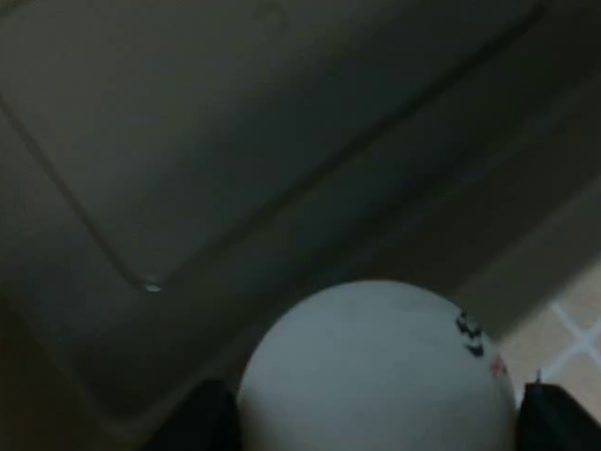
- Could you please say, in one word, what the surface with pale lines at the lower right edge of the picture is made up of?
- Tiles
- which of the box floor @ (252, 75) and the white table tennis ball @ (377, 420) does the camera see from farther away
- The box floor
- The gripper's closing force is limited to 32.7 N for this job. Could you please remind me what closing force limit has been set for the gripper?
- 32.7 N
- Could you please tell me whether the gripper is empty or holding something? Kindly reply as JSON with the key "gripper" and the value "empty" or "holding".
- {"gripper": "holding"}
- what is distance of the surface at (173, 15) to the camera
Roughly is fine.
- 287 mm
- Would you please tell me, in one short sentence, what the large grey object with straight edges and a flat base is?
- It is a grey box or tray.
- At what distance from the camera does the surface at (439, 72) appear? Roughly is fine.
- 285 mm
